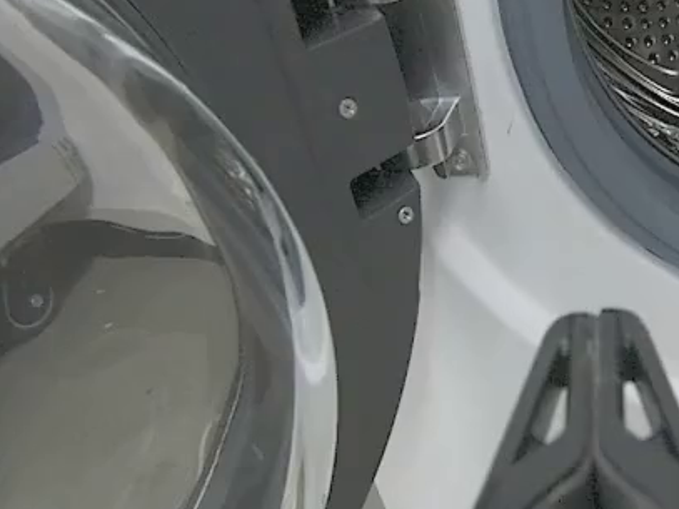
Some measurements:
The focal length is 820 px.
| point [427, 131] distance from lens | 39.7 cm |
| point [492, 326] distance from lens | 45.9 cm |
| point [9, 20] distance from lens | 23.8 cm |
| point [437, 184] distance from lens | 44.1 cm |
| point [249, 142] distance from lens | 33.0 cm |
